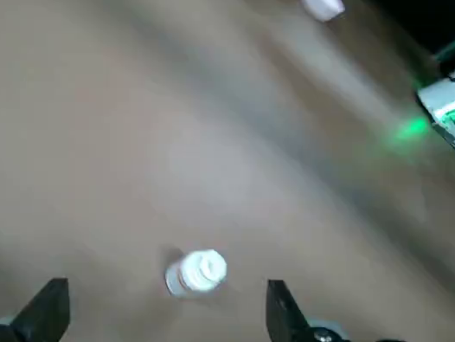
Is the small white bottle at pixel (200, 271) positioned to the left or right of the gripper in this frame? Right.
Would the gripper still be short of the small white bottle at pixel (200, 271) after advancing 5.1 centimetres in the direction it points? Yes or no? Yes.
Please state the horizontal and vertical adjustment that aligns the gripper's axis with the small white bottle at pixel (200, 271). Right by 1.7 centimetres, down by 4.4 centimetres.
